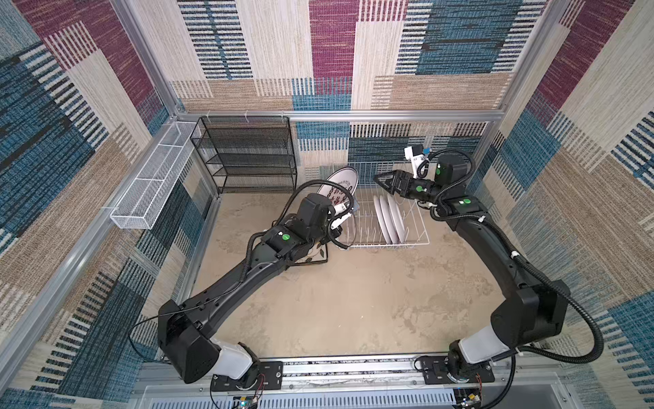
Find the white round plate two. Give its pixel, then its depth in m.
(383, 225), 0.897 m
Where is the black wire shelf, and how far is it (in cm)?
(248, 154), 112.1 cm
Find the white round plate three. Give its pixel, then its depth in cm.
(387, 214), 92.0 cm
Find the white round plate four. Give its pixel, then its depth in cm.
(395, 212), 93.2 cm
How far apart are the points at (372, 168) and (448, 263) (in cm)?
51.8
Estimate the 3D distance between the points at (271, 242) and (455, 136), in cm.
91.8
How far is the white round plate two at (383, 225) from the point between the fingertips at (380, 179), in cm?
20.1
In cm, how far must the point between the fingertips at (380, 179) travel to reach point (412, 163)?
10.6
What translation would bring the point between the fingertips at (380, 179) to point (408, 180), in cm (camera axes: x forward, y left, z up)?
-9.5, -5.3, -1.6
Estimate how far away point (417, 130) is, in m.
1.048
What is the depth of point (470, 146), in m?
1.108
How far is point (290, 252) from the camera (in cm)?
51.3
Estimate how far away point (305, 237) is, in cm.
55.2
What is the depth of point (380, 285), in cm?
92.9
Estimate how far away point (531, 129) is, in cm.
83.9
